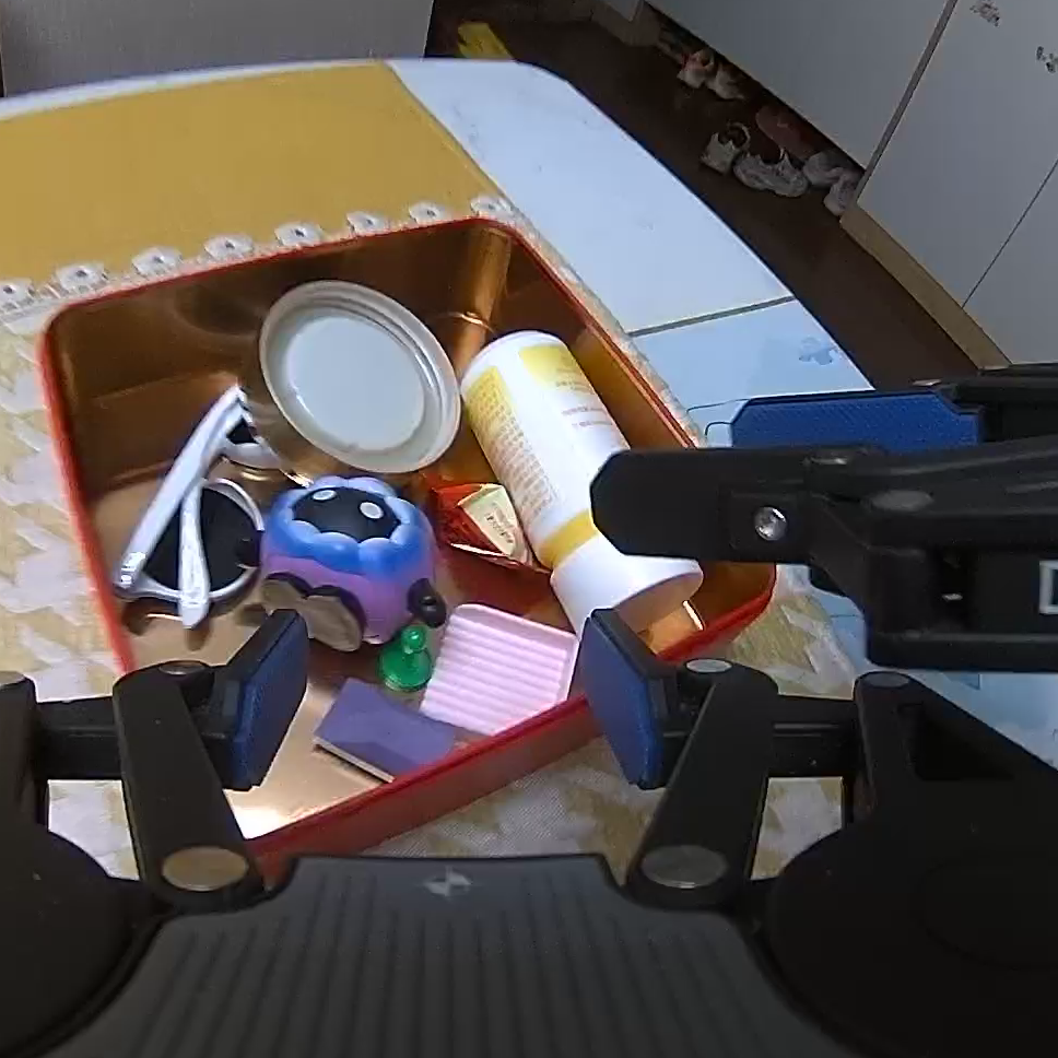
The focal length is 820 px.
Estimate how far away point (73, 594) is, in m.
0.252
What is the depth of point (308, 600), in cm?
21.9
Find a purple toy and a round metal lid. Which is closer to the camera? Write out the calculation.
Purple toy: pixel (347, 554), depth ≈ 21.7 cm
Round metal lid: pixel (353, 367), depth ≈ 28.1 cm
Depths: 21.7 < 28.1
Answer: purple toy
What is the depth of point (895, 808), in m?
0.062
